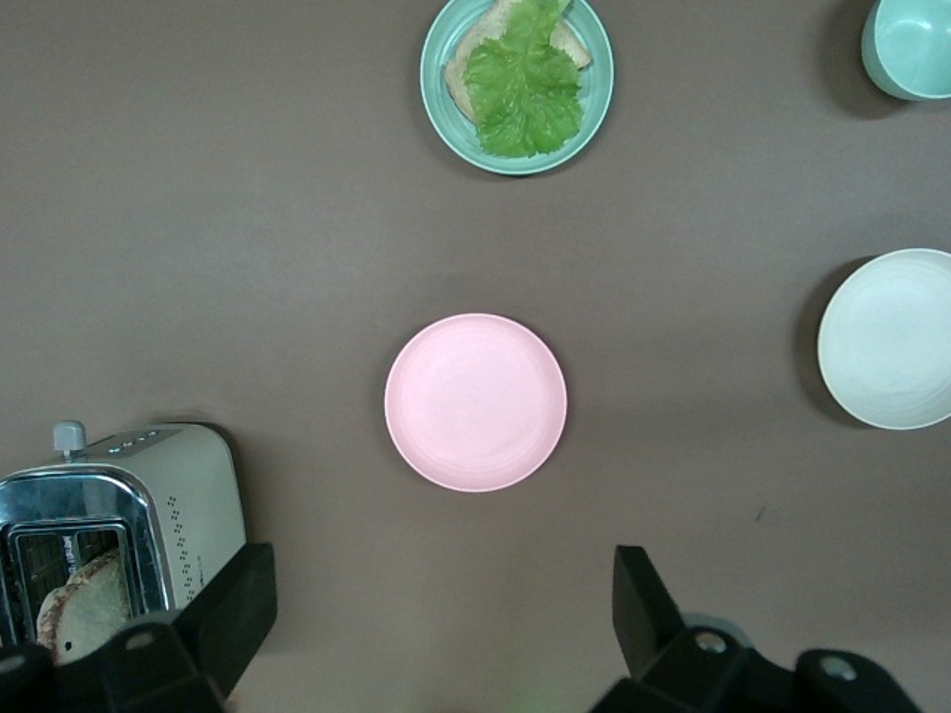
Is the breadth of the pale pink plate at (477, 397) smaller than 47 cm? Yep.
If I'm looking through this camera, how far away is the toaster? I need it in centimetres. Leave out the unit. 49.1
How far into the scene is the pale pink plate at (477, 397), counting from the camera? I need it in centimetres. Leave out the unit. 64.9
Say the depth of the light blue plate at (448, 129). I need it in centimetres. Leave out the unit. 59.5
